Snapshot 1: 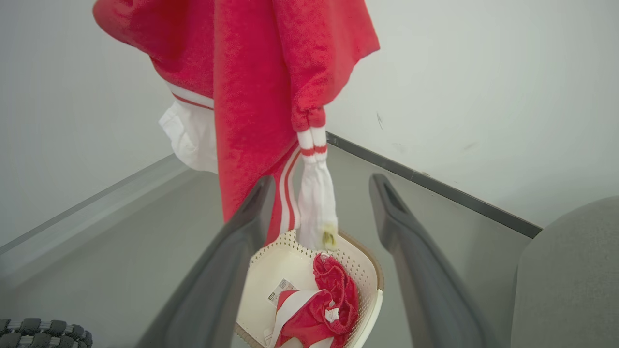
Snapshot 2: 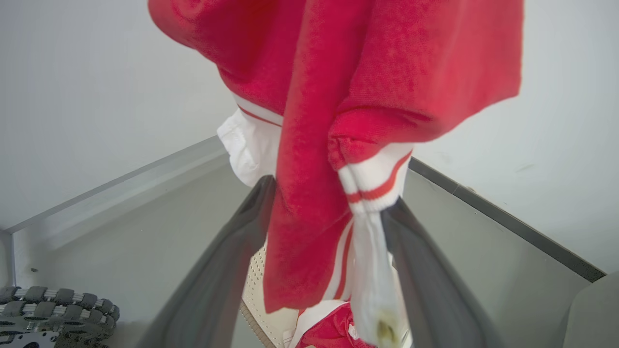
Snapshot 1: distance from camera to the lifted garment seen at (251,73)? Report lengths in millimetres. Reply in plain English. About 113 mm.
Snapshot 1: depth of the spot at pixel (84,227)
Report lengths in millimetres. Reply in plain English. The depth is 680 mm.
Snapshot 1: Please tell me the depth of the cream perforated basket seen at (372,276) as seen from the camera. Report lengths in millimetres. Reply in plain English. That's 464 mm.
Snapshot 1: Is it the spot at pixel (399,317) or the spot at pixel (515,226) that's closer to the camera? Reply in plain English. Closer: the spot at pixel (399,317)
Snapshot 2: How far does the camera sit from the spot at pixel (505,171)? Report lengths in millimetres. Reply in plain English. I'd say 632 mm.
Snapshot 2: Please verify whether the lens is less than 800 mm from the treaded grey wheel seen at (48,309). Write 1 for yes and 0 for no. 1
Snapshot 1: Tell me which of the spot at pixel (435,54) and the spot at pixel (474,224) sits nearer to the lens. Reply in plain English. The spot at pixel (435,54).
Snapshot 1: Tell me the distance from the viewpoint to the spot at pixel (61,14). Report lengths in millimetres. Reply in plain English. Depth: 461 mm.
